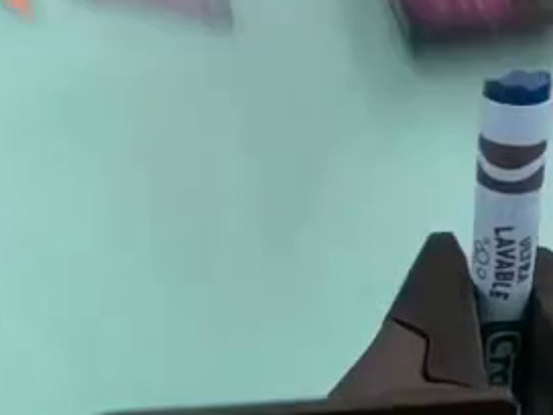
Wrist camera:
<question>What distance separates the blue crayon at (509, 194) from the camera in cm? Roughly is fine.</question>
<answer>8 centimetres.</answer>
<question>Estimate how far from the lens pixel (484, 47) is. In cm, please. Roughly is fine.</question>
<answer>33 centimetres.</answer>
<question>At what distance from the camera does pixel (5, 157) appear in cm? Roughly is fine.</question>
<answer>32 centimetres.</answer>
<question>At what distance from the camera does pixel (371, 27) appear in cm? Roughly is fine.</question>
<answer>35 centimetres.</answer>
<question>Camera distance of pixel (35, 178) in cm? Roughly is fine.</question>
<answer>31 centimetres.</answer>
<question>Distance of pixel (57, 96) from the lens in cm? Roughly is fine.</question>
<answer>33 centimetres.</answer>
